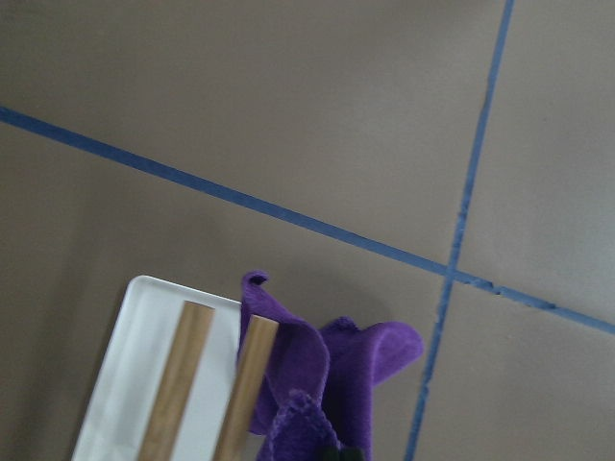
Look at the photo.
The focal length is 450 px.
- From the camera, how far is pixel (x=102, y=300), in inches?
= 13
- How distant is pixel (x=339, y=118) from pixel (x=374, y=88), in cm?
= 5
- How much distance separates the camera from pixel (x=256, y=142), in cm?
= 36
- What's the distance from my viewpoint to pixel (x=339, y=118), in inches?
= 15
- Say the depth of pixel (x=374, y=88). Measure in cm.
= 40
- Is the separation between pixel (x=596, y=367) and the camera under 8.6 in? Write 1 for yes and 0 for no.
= 0
